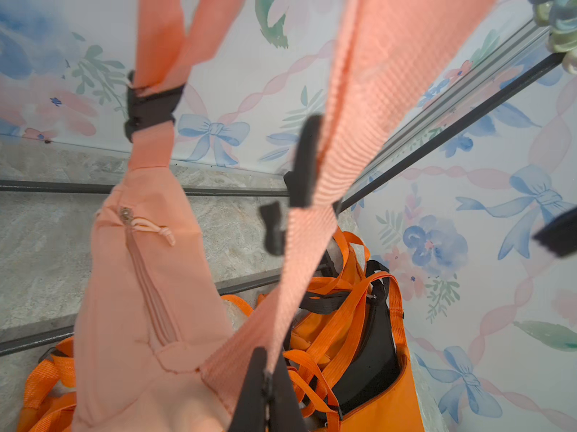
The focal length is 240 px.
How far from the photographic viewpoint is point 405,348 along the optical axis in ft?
1.853

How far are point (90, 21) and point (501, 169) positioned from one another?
2.546 feet

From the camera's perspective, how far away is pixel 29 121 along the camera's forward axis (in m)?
0.321

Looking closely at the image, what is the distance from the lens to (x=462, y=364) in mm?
627

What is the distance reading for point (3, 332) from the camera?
226 millimetres

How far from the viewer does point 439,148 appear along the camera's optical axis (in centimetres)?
66.9

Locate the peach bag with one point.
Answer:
[150, 299]

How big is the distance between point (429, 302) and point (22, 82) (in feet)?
2.967

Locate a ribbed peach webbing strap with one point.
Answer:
[349,113]

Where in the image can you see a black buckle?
(154, 106)

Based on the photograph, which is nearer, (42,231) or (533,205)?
(42,231)

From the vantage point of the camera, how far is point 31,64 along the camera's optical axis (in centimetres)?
27.4

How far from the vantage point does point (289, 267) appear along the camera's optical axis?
6.9cm

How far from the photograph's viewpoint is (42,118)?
32.5 centimetres

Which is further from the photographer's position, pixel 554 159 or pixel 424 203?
pixel 424 203

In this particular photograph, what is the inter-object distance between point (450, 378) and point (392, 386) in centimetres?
28.1

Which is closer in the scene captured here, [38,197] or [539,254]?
[38,197]

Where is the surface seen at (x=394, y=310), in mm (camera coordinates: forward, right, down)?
(566, 235, 200)

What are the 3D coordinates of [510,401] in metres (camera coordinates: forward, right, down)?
(0.562, 0.478, 0.376)

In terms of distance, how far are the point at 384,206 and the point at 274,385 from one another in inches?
30.14
